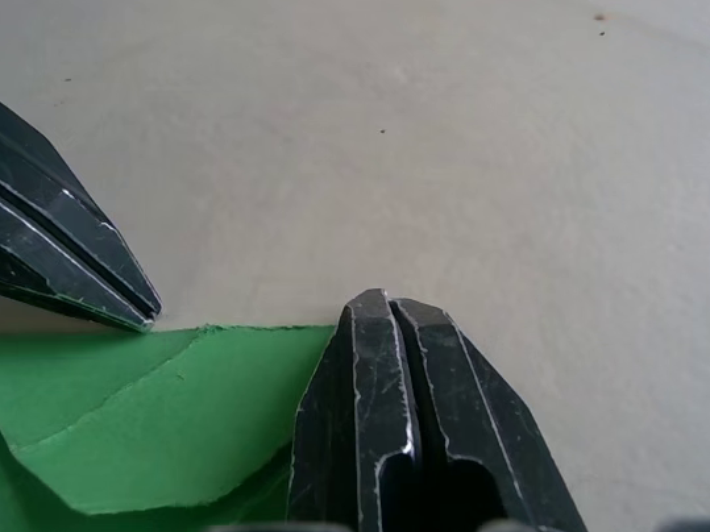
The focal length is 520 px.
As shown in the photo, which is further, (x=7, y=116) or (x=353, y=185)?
(x=353, y=185)

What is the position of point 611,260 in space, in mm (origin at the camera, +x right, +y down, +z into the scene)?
(56, -1, 112)

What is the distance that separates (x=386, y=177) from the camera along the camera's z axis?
0.131 meters

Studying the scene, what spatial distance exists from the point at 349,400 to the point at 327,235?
6.3cm

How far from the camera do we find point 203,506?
8.5 cm

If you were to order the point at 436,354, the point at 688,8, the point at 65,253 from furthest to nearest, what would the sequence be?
the point at 688,8 → the point at 65,253 → the point at 436,354

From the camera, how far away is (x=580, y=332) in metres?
0.103

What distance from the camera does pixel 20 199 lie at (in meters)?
0.093

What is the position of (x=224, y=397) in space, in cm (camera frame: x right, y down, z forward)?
(-2.5, 2.5, 9.7)

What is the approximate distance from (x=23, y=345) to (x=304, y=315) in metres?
0.059

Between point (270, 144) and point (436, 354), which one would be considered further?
point (270, 144)

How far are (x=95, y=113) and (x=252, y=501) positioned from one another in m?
0.127

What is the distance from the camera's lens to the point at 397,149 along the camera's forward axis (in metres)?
0.136

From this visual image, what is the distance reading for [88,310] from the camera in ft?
0.321

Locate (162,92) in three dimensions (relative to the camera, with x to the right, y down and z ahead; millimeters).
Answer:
(-61, -54, 159)

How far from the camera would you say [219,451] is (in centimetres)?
9.1

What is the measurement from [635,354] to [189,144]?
4.84 inches

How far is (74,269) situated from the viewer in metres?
0.096

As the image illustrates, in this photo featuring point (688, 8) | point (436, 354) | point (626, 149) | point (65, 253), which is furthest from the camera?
point (688, 8)

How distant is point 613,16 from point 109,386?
0.179m

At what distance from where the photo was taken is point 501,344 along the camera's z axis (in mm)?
103

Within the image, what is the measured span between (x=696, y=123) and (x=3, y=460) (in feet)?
0.575
